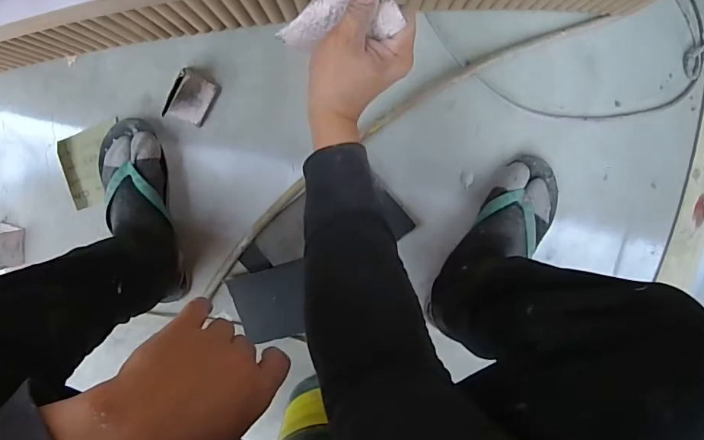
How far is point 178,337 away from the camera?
0.880 ft

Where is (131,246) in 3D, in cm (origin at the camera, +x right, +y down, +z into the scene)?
(-28.5, 4.0, 56.8)

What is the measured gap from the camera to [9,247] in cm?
62.7

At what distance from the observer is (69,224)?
2.109ft

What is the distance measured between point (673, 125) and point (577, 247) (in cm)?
26.2

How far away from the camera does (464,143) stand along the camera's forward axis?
0.633 m

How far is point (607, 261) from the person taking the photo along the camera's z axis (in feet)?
2.236

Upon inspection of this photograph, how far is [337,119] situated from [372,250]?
115 millimetres

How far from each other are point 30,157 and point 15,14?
0.383m

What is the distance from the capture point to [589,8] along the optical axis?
561 mm

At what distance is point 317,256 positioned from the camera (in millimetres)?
399

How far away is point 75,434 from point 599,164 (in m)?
0.710

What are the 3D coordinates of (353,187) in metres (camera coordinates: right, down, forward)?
(0.001, -0.027, 0.394)

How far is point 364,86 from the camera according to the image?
15.21 inches

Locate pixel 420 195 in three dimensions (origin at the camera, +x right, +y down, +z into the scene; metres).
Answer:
(0.096, -0.033, 0.648)

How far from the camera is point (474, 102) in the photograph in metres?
0.617
